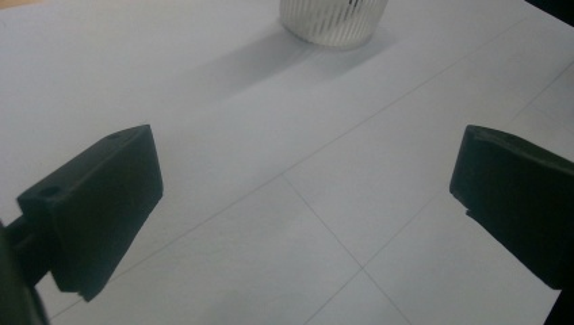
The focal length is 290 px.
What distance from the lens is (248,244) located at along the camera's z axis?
203mm

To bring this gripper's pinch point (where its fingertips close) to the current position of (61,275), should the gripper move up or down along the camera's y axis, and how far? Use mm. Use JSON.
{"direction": "down", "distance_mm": 27}

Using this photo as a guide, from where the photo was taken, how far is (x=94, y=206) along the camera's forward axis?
61 mm

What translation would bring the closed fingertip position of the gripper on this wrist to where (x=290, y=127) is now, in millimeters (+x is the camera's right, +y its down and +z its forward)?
(-2, -27, 157)

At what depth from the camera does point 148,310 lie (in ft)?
0.565

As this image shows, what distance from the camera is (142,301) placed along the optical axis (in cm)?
17.4

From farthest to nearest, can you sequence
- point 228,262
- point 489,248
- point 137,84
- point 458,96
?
1. point 458,96
2. point 137,84
3. point 489,248
4. point 228,262

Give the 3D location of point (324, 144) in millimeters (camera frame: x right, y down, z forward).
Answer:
(33, -16, 261)

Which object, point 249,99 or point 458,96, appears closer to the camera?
point 249,99

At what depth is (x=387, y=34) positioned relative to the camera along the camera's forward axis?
371 mm

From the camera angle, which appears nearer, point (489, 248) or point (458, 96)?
point (489, 248)

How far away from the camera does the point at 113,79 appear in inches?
10.29

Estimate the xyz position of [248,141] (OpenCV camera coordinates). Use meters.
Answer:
(-0.033, -0.018, 0.250)

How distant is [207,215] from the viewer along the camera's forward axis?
0.687ft

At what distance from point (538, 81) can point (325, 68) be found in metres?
0.282

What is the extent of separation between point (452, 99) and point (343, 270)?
0.776 ft

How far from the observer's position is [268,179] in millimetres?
233

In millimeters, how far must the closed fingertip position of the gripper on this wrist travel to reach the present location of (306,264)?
121

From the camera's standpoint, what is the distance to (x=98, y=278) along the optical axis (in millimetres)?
63

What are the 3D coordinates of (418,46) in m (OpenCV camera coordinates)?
(0.166, -0.146, 0.368)

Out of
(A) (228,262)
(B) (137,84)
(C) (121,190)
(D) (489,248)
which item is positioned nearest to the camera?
(C) (121,190)

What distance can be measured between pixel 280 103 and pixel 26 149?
201 mm

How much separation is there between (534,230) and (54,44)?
365 millimetres

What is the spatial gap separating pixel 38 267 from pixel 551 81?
1.695ft

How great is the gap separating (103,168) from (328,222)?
0.586 feet

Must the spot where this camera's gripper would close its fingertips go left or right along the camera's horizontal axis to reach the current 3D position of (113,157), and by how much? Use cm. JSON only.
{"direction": "left", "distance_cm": 4.4}

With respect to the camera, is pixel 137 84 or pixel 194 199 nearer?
pixel 194 199
